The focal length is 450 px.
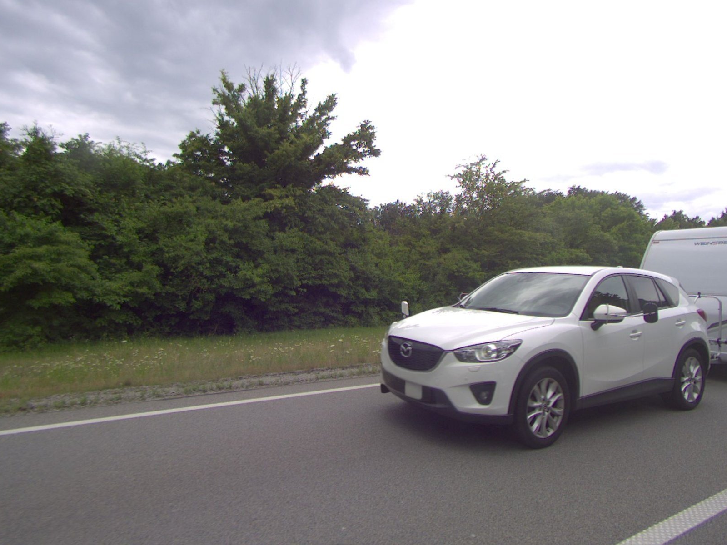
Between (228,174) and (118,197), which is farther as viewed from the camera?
(228,174)

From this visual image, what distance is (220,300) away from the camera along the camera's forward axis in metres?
15.3

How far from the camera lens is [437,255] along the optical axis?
2578 centimetres

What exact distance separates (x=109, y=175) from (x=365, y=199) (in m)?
11.0

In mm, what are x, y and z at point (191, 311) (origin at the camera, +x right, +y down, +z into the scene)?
(-6198, 1348, 15836)

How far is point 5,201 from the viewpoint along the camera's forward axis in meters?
12.8

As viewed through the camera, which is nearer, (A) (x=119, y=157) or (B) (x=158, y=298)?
(B) (x=158, y=298)

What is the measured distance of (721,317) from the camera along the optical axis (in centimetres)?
608

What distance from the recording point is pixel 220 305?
585 inches

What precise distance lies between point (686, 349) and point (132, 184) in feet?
55.1

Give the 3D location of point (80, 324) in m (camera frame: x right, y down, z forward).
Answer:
(-8.39, 1.46, 12.94)

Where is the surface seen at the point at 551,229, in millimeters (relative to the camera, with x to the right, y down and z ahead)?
(11828, -2598, 28700)

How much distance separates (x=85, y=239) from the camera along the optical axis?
1367 centimetres

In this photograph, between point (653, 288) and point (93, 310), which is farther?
point (93, 310)

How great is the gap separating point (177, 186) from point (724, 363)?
1819 cm

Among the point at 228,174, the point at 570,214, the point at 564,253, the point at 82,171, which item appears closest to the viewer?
the point at 82,171

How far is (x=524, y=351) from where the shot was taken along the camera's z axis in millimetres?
5004

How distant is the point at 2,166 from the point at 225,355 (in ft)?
34.5

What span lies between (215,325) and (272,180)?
7.86 m

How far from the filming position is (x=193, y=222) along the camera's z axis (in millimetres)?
14436

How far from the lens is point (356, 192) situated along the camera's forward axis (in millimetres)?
24273

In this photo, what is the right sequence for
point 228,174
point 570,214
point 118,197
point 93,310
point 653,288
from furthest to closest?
point 570,214
point 228,174
point 118,197
point 93,310
point 653,288

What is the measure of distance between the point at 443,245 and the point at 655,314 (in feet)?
69.6
